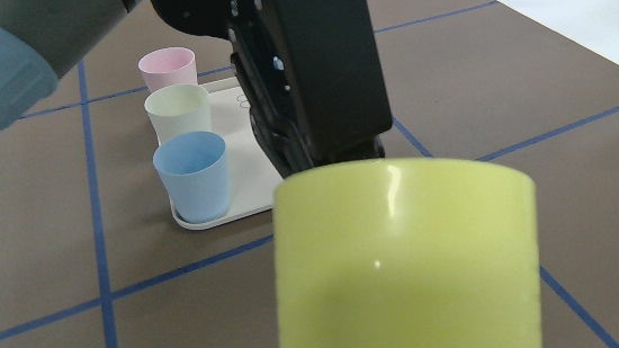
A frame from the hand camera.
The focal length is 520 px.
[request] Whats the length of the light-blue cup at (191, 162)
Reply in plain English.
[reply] Probably 10.4 cm.
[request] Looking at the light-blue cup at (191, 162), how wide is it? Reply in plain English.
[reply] Somewhere near 6.8 cm.
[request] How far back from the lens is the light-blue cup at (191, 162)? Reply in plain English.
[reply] The light-blue cup at (191, 162) sits about 60.1 cm away.
